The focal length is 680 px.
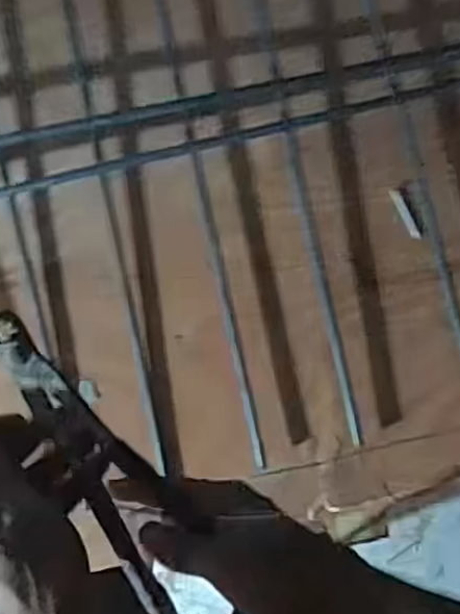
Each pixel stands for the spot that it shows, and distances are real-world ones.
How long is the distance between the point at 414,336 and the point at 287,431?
15.2 cm

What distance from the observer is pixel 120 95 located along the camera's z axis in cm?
67.9

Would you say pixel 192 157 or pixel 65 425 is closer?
pixel 65 425

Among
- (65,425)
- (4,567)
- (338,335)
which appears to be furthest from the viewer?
(338,335)

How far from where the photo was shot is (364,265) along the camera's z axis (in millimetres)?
675

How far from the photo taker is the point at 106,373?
645 millimetres

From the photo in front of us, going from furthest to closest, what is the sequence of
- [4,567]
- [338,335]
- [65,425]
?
[338,335]
[65,425]
[4,567]

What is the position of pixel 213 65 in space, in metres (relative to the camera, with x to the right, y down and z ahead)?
(-0.016, -0.231, 0.683)

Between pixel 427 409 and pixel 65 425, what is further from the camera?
pixel 427 409

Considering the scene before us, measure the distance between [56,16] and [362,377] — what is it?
17.98 inches

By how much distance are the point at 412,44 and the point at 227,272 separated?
0.287m

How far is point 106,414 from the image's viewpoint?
638 millimetres

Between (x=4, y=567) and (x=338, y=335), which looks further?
(x=338, y=335)

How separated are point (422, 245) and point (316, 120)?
15.7 cm

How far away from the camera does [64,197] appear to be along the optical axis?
0.656 metres

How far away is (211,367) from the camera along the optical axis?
647 millimetres

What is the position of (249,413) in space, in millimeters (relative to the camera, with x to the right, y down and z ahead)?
(18, 100, 630)

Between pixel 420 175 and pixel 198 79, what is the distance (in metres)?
0.233

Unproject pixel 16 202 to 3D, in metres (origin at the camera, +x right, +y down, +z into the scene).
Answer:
(-0.202, -0.098, 0.650)

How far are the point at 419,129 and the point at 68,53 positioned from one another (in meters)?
0.346

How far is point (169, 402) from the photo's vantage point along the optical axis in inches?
25.44

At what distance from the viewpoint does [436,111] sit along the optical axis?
0.688 m

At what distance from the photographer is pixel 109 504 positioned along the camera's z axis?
0.425 metres
